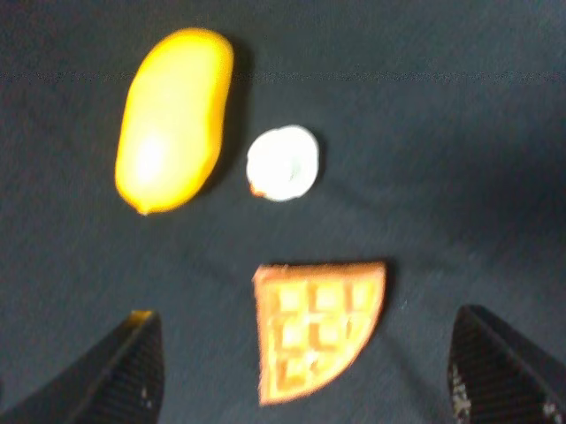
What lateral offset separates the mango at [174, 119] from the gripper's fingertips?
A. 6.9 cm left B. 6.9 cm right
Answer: A
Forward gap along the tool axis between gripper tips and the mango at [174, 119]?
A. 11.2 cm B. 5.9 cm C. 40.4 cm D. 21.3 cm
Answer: D
